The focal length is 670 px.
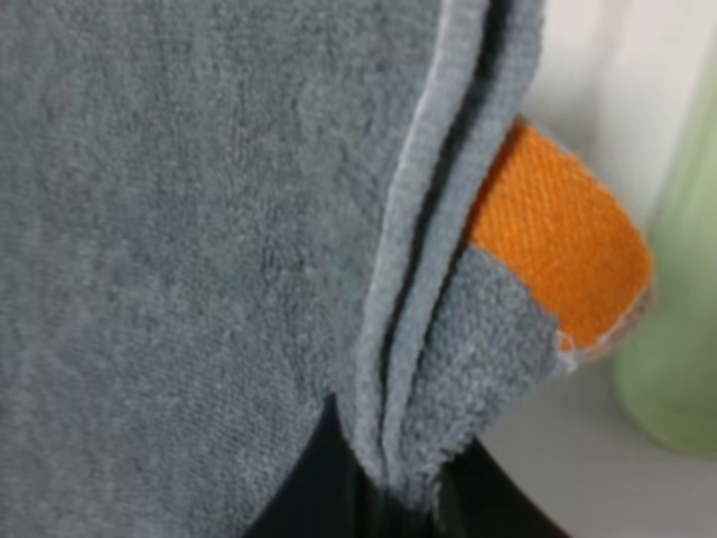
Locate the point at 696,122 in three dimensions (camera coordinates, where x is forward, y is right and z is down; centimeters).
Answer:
(18.1, 9.0, -4.0)

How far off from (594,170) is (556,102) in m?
0.022

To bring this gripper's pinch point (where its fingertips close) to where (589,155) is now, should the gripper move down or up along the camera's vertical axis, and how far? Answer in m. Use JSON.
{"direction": "up", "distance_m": 0.062}

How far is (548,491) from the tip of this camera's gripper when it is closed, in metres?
0.114

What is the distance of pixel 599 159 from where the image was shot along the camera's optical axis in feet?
0.600

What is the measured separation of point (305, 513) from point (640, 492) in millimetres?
168

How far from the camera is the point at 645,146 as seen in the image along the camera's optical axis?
0.182 meters

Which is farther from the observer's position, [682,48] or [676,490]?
[676,490]

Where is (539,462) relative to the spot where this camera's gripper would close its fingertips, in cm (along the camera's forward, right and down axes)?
(9.0, 5.2, 2.8)

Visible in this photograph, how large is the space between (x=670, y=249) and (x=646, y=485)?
7.7 centimetres

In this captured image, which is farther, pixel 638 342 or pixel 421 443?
pixel 638 342

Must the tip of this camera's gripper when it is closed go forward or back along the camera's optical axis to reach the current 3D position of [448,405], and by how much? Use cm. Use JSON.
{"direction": "back", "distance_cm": 3.2}

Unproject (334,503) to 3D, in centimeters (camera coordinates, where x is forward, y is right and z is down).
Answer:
(8.3, -0.3, 2.8)

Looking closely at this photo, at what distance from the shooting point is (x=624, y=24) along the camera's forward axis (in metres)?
0.173

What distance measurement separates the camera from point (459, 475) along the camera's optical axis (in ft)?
0.291

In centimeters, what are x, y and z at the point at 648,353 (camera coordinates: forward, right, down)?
(20.0, 8.5, 2.4)

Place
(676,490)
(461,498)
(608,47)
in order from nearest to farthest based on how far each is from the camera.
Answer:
(461,498) → (608,47) → (676,490)

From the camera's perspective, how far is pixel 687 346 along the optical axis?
0.656ft

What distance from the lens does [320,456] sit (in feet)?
0.309

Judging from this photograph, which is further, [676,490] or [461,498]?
[676,490]

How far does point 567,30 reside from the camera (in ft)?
0.568

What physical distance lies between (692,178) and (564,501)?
10.5 cm

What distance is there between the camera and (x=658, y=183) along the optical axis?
185mm

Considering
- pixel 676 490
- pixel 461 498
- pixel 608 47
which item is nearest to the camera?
pixel 461 498

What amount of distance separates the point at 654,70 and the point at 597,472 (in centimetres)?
11.9

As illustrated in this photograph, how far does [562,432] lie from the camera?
207 millimetres
